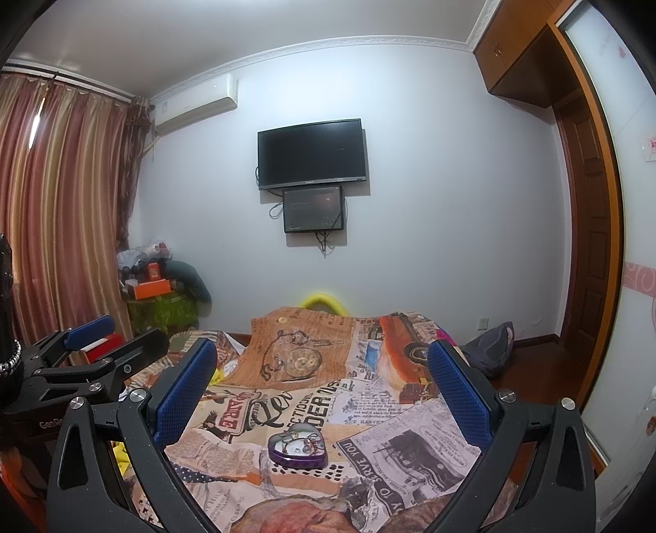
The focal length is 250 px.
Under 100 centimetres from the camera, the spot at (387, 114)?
no
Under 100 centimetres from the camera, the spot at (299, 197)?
no
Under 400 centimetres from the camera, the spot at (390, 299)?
yes
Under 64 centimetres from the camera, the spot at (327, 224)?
no
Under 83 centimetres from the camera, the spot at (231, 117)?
no
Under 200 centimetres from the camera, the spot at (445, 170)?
yes
